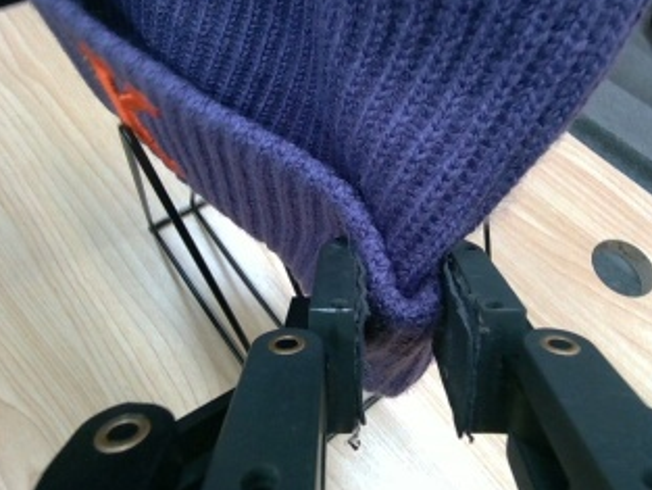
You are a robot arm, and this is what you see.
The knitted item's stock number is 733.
**Please tell me the depth of the folded brim at (400,307) as seen from the camera.**
I'd say 3.2 in.

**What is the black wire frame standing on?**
It is standing on a light wood-grain surface.

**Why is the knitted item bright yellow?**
It isn't yellow; the knitted item is purple-blue.

**hey which is further back, the beanie at (378,109) or the surface at (600,136)**
I think the surface at (600,136).

**If I'm looking through this camera, how far away is the surface at (273,403)?**
Approximately 2.1 in.

**Out of the surface at (623,117) and the surface at (94,263), which one is the farther away?**
Farther: the surface at (623,117)

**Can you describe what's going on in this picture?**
A black two-jawed gripper is closing around the edge of a purple-blue ribbed knit item with an orange mark on it. A black wire frame sits beneath the knit on a light wood-grain surface, which has a round hole off to the right.

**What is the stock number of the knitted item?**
It's 733.

